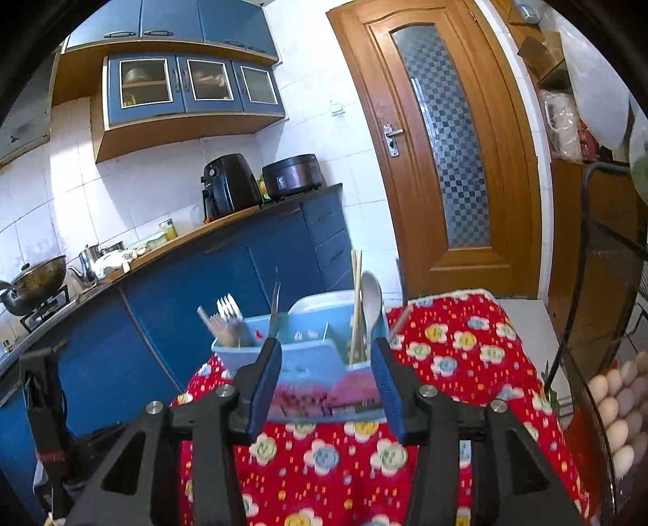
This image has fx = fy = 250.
1. Length of the straight line joining the box at x=307, y=364 and the air fryer at x=229, y=185?
(A) 44 cm
(B) 97 cm
B
2. How far away from the viewer does the box at x=307, y=364 sit?
(A) 23 cm
(B) 13 cm
(C) 7 cm
A
3. Need to know the nearer one: the air fryer at x=229, y=185 or the chopsticks at x=357, y=298.
(A) the chopsticks
(B) the air fryer
A
4. From the camera, how far is the spot at x=451, y=351?
(A) 20 cm
(B) 32 cm
B
5. Need depth of the spot at x=414, y=214 from the camera.
(A) 125 cm
(B) 79 cm
(C) 198 cm
(D) 50 cm
A
6. From where this photo was taken, how far away is the spot at x=297, y=489?
(A) 19 cm
(B) 34 cm
A
7. Camera-to-spot at x=512, y=144 range?
(A) 82 cm
(B) 119 cm
A
